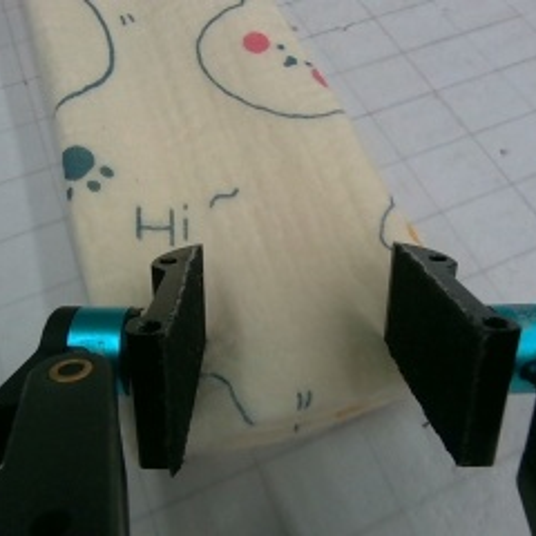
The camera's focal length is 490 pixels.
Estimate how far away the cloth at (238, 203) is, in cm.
12.2
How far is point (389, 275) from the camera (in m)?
0.103
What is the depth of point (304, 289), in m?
0.101
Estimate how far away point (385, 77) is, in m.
0.154
